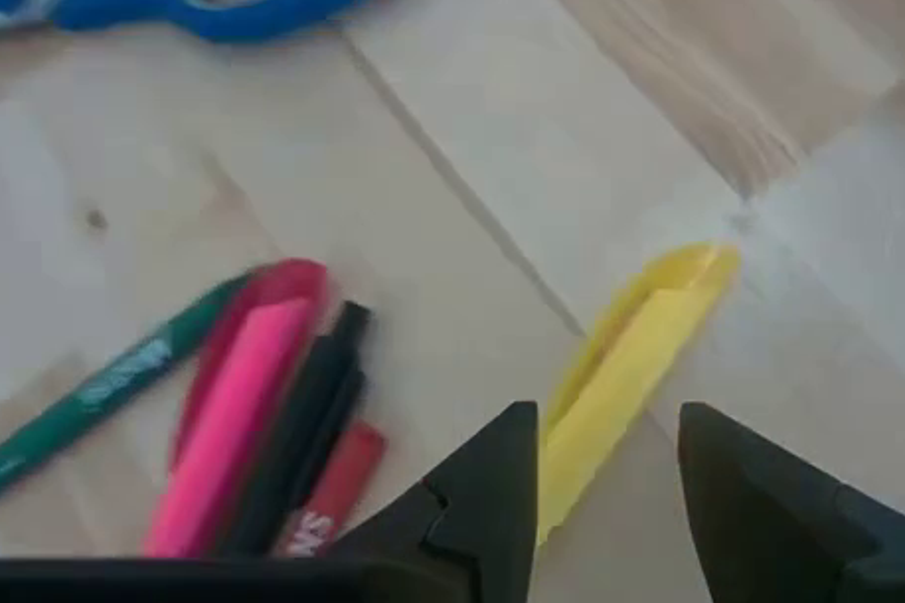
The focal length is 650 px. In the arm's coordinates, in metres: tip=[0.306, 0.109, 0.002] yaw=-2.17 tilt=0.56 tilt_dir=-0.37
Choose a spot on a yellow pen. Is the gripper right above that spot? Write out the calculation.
Yellow pen: at (611, 384)
Spot straight below the gripper: (615, 426)
Gap right in the image ≈ -0.001 m
Gap up in the image ≈ 0.009 m
Image right, in the arm's axes = (cos(yaw), sin(yaw)) = (cos(-2.17), sin(-2.17)) = (-0.564, -0.826)
Image up, in the arm's axes = (-sin(yaw), cos(yaw)) = (0.826, -0.564)
Move = gap right × image right + gap up × image up = -0.001 × (-0.564, -0.826) + 0.009 × (0.826, -0.564) = (0.008, -0.004) m
New position = tip + move = (0.306, 0.109) + (0.008, -0.004) = (0.314, 0.105) m
Length of the move = √(0.008² + (-0.004)²) = 0.009 m
Lined up (within 0.02 m)? 0.009 < 0.02, so yes
